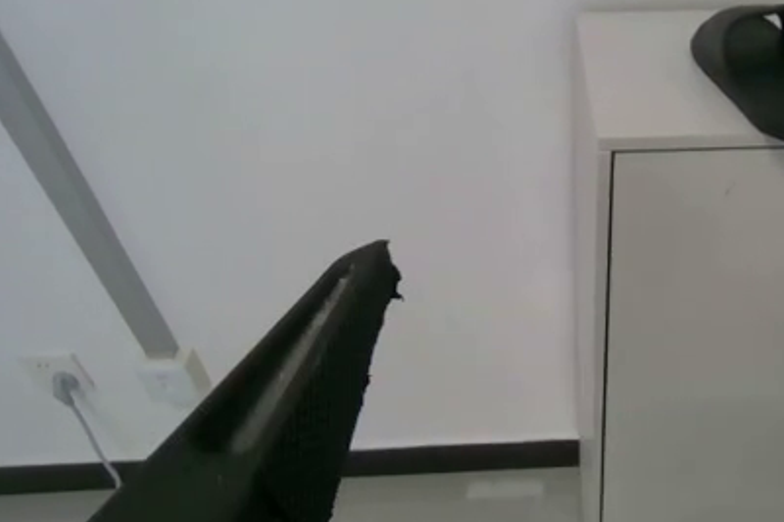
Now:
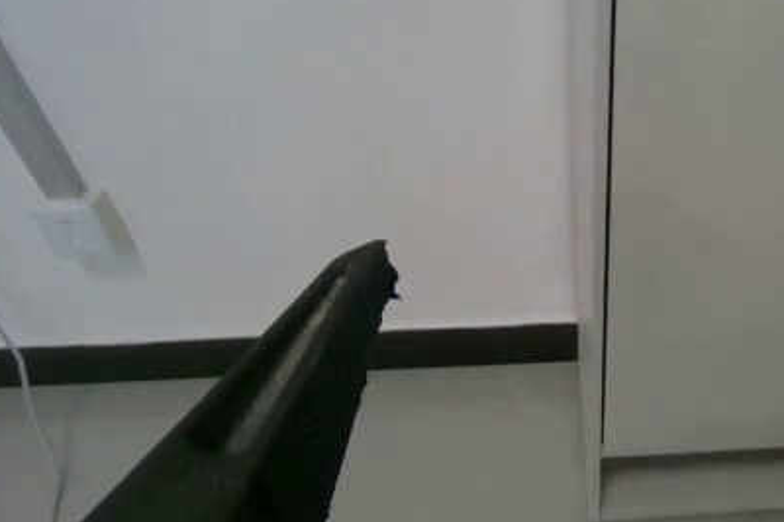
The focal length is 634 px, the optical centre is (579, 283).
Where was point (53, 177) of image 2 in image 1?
[157, 348]
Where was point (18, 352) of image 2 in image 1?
[109, 465]
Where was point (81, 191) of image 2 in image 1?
[175, 351]
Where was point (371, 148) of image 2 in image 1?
[416, 326]
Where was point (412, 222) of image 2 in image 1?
[446, 374]
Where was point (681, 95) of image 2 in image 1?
[666, 398]
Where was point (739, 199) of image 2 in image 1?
[706, 444]
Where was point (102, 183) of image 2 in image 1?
[192, 343]
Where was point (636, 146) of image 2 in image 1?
[633, 422]
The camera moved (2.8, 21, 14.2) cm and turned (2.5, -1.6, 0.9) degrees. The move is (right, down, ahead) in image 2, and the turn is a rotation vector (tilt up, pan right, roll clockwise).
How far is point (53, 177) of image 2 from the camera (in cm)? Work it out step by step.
Match in image 1: (157, 348)
Lens distortion: small
Corrected for the turn = (157, 348) rotated by (-2.5, 1.6, -0.9) degrees = (181, 381)
Parallax in y = 381 - 177 = 204 px
Pixels from centre = 381 - 283 = 98 px
Depth = (focal length * move down - pixels from centre * move ahead) / parallax = (634 * 21 - 98 * 14.2) / 204 = (13314 - 1391.6) / 204 = 11922.4 / 204 = 58.4 cm
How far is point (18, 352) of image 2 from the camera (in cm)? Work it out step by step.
Match in image 1: (109, 465)
Lens distortion: too large to triangulate
Depth by eye ~ 67.2 cm
